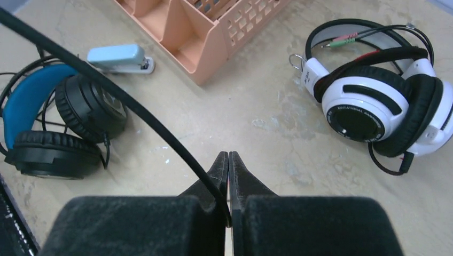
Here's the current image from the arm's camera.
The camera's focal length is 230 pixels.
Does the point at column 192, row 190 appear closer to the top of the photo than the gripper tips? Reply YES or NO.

NO

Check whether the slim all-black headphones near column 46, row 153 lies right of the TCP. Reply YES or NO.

NO

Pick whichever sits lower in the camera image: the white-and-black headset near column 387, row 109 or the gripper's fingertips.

the gripper's fingertips

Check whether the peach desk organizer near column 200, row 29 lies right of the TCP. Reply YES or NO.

NO

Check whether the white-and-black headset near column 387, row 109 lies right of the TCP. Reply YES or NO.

YES

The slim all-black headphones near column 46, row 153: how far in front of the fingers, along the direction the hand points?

74 mm

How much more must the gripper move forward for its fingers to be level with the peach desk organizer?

263 mm

